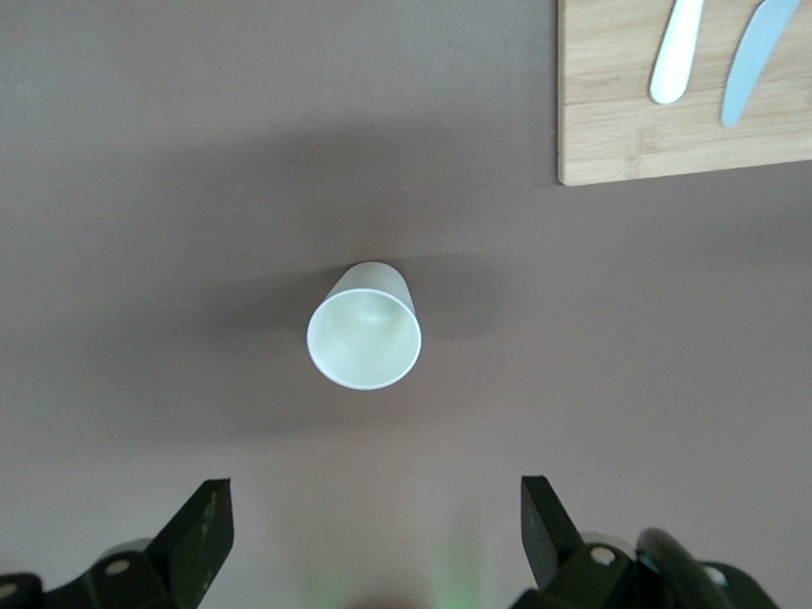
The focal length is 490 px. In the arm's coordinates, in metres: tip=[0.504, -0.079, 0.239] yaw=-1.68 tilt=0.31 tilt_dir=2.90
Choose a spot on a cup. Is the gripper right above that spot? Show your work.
Cup: pixel (353, 352)
Going straight down, the gripper lands at: (403, 253)
Gap right in the picture ~ -0.038 m
Gap up in the picture ~ -0.061 m
Picture right, in the arm's axes = (cos(yaw), sin(yaw)) = (cos(-1.68), sin(-1.68)) = (-0.109, -0.994)
Picture up, in the arm's axes = (-sin(yaw), cos(yaw)) = (0.994, -0.109)
Move = gap right * picture right + gap up * picture up = -0.038 * (-0.109, -0.994) + (-0.061) * (0.994, -0.109) = (-0.056, 0.044) m
Target = tip + move = (0.504, -0.079) + (-0.056, 0.044) = (0.448, -0.035) m
Length of the move = sqrt((-0.056)**2 + 0.044**2) = 0.071 m
Lined up (within 0.02 m)? 0.071 >= 0.02, so no
